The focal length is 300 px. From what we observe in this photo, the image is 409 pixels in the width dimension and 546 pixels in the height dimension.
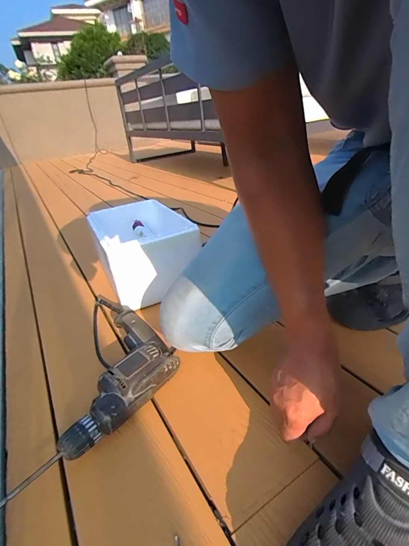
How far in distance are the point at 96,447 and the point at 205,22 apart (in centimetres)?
49.1

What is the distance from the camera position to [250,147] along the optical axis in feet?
1.014

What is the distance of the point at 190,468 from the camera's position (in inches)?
15.65

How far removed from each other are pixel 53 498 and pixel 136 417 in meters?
0.131

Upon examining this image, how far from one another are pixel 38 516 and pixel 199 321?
11.71 inches

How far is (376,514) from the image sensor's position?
0.861 ft

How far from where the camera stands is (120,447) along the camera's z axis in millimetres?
416

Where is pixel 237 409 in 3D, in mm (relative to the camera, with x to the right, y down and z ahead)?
(51, 210, 460)

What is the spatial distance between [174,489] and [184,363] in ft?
0.640

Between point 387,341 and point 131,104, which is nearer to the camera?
point 387,341

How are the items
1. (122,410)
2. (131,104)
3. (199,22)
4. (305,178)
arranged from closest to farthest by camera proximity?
(199,22) < (305,178) < (122,410) < (131,104)

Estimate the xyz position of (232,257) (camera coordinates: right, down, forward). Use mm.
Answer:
(41, -22, 438)

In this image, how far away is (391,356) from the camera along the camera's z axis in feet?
2.014

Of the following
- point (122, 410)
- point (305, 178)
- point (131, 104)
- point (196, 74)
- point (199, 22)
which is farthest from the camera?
point (131, 104)

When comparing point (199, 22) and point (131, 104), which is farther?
point (131, 104)

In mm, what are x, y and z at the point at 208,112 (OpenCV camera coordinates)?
(22, -843, 1566)

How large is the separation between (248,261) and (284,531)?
313 mm

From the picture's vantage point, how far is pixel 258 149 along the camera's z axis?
12.18 inches

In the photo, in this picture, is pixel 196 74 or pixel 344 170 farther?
pixel 344 170

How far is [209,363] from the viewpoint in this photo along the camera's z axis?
539mm

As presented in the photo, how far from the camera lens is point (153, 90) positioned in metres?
2.119

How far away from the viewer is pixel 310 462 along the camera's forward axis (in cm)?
38.0

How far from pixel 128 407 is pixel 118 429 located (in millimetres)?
33
